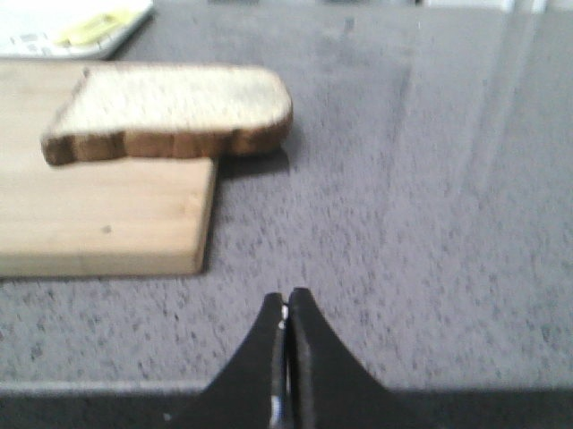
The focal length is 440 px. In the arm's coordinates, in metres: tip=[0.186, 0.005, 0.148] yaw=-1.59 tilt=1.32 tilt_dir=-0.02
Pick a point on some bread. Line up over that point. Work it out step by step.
Bread: pixel (132, 111)
Spot straight below the gripper: (295, 425)
Offset right in the image ≈ -0.093 m
Offset up in the image ≈ 0.168 m
Image right, in the arm's axes = (cos(yaw), sin(yaw)) = (cos(-1.59), sin(-1.59)) = (-0.019, -1.000)
Image up, in the arm's axes = (-sin(yaw), cos(yaw)) = (1.000, -0.019)
Move = offset right * image right + offset up * image up = -0.093 * (-0.019, -1.000) + 0.168 * (1.000, -0.019) = (0.170, 0.090) m
New position = tip + move = (0.186, 0.005) + (0.170, 0.090) = (0.356, 0.095) m
Distance to move = sqrt(0.170^2 + 0.090^2) = 0.192 m
Lined up to begin with (within 0.02 m)? 0.192 >= 0.02, so no
